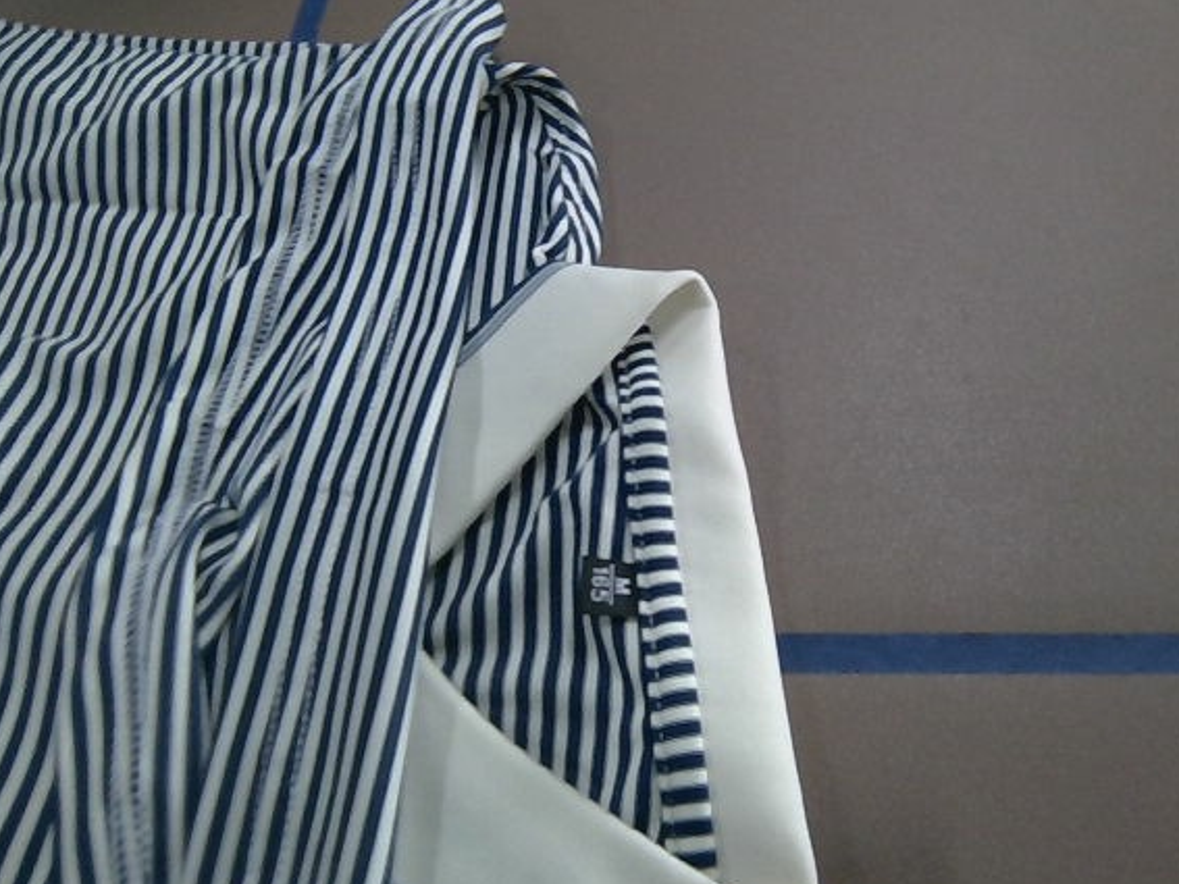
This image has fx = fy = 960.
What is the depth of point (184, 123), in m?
0.302
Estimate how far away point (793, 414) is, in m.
0.259
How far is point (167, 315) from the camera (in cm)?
26.8
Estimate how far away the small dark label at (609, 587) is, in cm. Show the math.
True size ≈ 1.3 cm
Edge pixels: (579, 587), (635, 587)
Apparent size = 635 - 579 = 56 px
Distance = focal length · true size / apparent size = 960 · 1.3 / 56 = 22.3 cm
